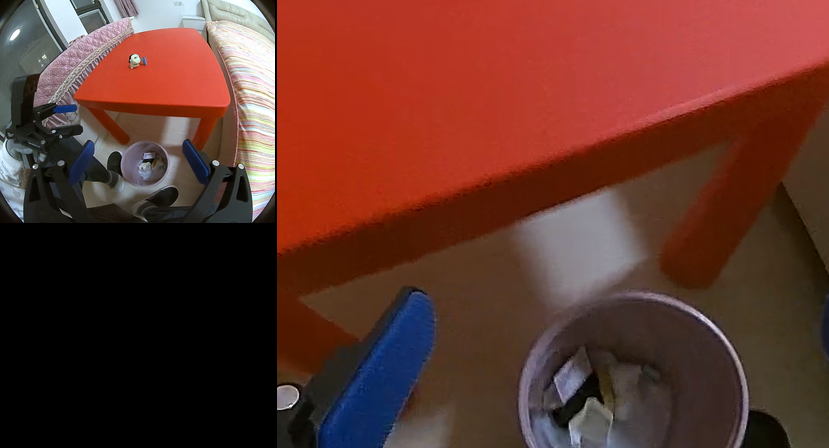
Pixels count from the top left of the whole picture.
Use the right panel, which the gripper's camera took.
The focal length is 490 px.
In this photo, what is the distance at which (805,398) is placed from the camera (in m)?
0.606

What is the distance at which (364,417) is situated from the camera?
0.085 meters

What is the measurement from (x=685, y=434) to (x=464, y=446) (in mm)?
273

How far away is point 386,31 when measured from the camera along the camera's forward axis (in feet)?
0.761

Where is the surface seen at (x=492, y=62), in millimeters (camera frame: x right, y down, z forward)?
(-31, -77, 225)

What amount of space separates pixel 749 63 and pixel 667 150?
0.068 m

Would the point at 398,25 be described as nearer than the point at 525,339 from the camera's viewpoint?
Yes

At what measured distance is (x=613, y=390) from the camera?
0.575m

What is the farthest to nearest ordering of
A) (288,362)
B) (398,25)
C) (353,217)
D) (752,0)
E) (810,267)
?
(810,267) > (288,362) > (752,0) > (398,25) > (353,217)

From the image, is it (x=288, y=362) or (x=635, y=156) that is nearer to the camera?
(x=635, y=156)

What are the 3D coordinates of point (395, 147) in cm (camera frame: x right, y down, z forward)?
(-6.9, -3.1, 20.2)

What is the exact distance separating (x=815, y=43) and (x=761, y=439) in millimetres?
489

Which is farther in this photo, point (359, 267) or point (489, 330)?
point (489, 330)

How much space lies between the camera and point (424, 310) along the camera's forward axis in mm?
115

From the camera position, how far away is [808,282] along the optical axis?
2.234ft

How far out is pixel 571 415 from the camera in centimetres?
55.6

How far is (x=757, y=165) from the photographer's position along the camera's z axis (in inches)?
17.15

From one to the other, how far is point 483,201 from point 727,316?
54.8 cm

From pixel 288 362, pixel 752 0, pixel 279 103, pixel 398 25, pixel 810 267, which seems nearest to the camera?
pixel 279 103

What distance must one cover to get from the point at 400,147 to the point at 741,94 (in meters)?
0.167

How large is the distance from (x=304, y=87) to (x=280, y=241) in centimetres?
8.2

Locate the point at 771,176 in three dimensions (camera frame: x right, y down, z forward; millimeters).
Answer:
(215, -44, 442)

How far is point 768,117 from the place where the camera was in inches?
10.34
